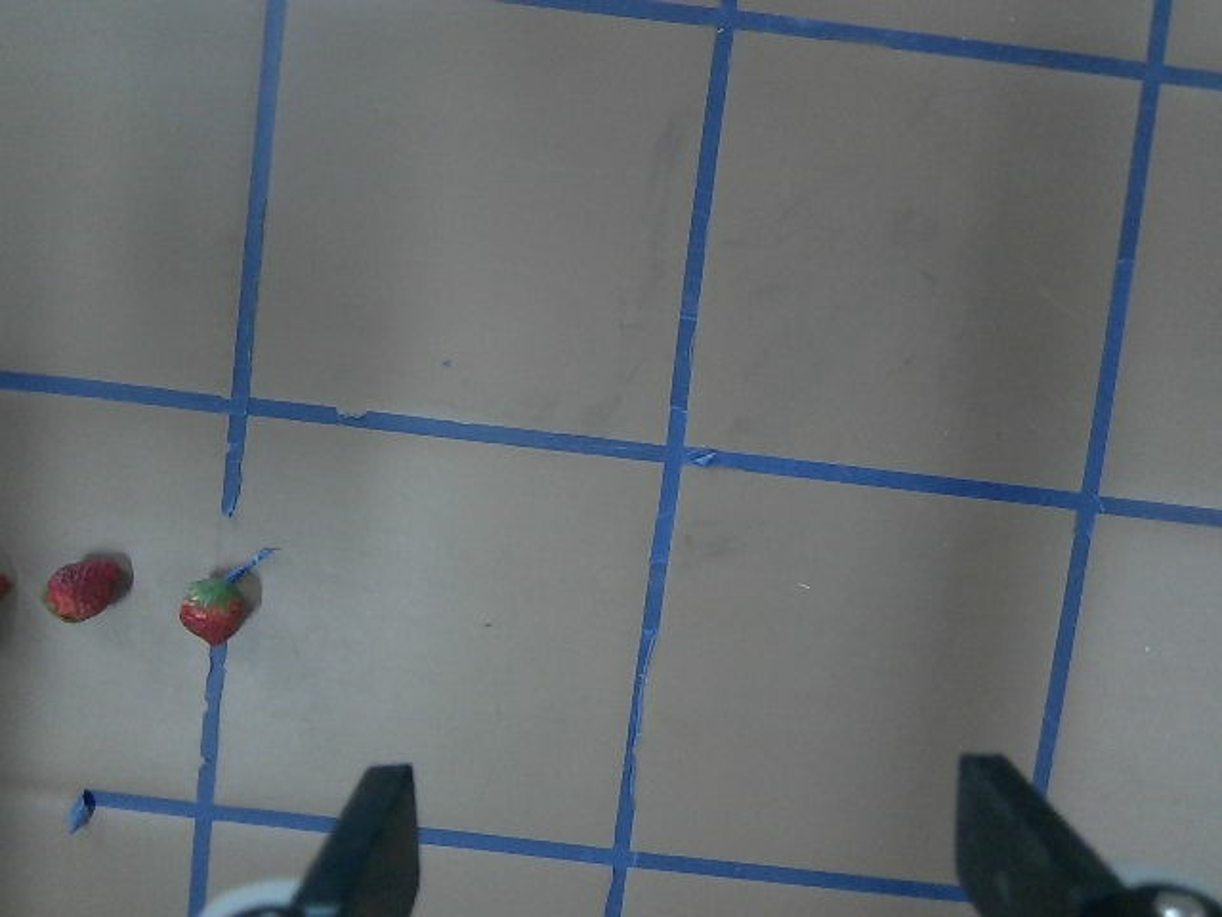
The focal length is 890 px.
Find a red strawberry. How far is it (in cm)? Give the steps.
Position in the image: (83, 587)
Endpoints: (75, 564), (95, 614)
Apparent size = √((95 − 75)² + (614 − 564)²) = 54 px
Real size ≈ 2.9 cm
Distance from the camera = focal length × real size ÷ apparent size = 890 × 2.9 ÷ 54 = 47.8 cm
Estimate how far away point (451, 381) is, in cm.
49.6
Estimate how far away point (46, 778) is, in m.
0.509
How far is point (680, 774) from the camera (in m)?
0.513
